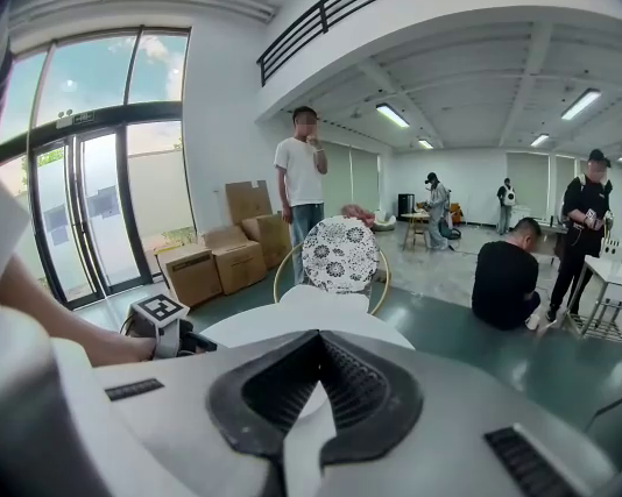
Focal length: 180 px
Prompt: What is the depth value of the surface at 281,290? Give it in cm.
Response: 186.1 centimeters

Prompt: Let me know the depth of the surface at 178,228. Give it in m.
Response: 2.357 meters

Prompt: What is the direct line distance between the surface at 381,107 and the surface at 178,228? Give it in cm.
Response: 356.0 centimeters

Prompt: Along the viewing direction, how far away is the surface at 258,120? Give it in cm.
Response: 244.1 centimeters

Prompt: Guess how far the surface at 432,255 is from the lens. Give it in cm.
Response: 272.9 centimeters

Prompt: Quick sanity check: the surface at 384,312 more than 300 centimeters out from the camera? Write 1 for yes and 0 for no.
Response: 0

